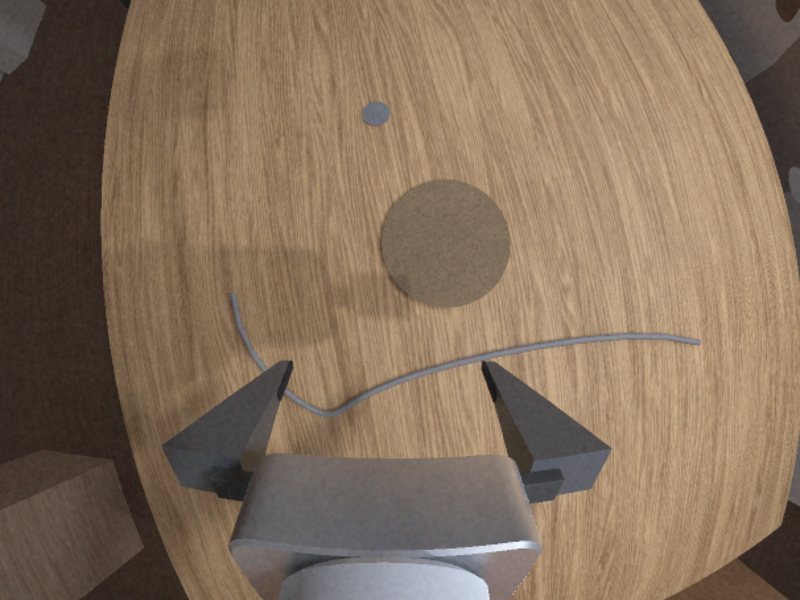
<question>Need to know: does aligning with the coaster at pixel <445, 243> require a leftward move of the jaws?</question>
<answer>no</answer>
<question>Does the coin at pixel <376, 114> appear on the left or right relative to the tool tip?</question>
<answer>Looks like left.</answer>
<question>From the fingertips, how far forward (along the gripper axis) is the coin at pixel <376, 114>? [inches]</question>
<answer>Estimated 7.3 in.</answer>
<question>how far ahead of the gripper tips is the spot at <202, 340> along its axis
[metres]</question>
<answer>Looks like 0.113 m.</answer>
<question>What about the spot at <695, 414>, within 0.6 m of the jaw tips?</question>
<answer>yes</answer>
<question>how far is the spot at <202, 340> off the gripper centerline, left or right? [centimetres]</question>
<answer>16.6 cm to the left, approximately.</answer>
